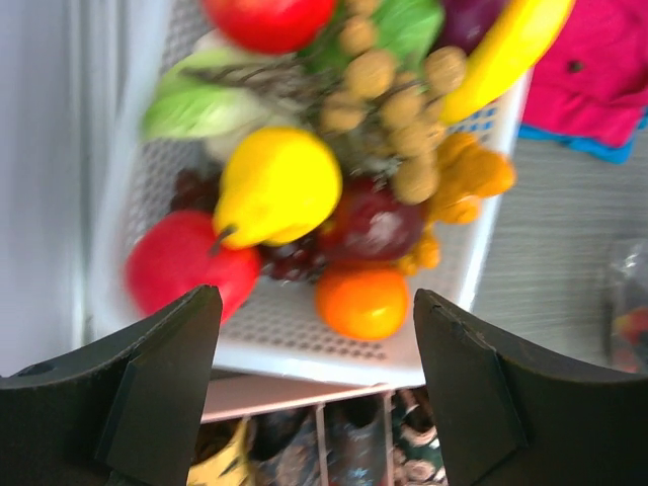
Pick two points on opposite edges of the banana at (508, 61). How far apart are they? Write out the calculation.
Real size ≈ 3.7 cm
Edge pixels: (482, 42), (525, 73)
Apparent size = √((525 − 482)² + (73 − 42)²) = 53 px
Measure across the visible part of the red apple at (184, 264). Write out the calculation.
Real size ≈ 7.7 cm
Edge pixels: (127, 258), (259, 272)
Apparent size = √((259 − 127)² + (272 − 258)²) = 133 px
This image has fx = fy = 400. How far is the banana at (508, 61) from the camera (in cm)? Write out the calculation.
Distance = focal length × real size ÷ apparent size = 400 × 3.7 ÷ 53 = 27.9 cm
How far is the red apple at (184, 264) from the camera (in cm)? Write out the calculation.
Distance = focal length × real size ÷ apparent size = 400 × 7.7 ÷ 133 = 23.2 cm
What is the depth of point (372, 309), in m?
0.303
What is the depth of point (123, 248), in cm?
25.3
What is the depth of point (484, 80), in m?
0.279
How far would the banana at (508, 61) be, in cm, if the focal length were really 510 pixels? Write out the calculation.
Distance = focal length × real size ÷ apparent size = 510 × 3.7 ÷ 53 = 35.6 cm
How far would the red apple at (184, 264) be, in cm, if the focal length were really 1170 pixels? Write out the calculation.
Distance = focal length × real size ÷ apparent size = 1170 × 7.7 ÷ 133 = 67.7 cm
